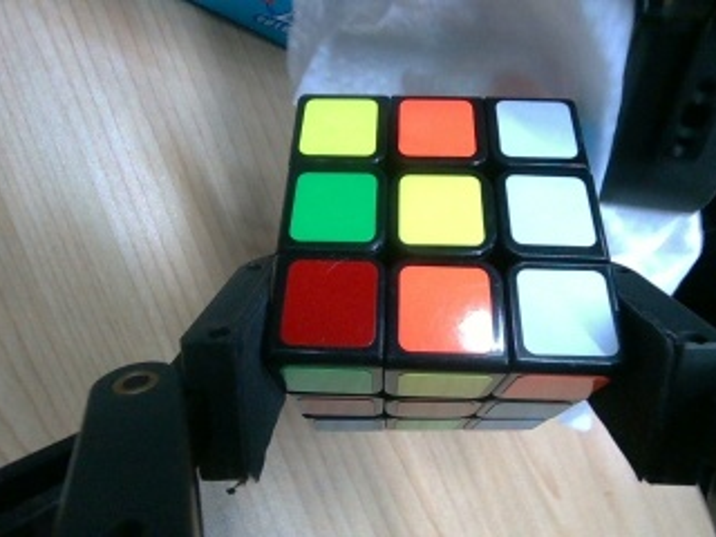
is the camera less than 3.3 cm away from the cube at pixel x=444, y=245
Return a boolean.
false
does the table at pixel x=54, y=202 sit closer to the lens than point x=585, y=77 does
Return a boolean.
false
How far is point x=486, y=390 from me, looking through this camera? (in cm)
It's roughly 7.2 cm from the lens.
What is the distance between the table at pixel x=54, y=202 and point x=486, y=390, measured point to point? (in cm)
My estimate is 11.6 cm.
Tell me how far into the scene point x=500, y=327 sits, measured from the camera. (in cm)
6.6 cm or so.
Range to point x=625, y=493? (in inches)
Point x=625, y=493 sits about 12.5 in away.
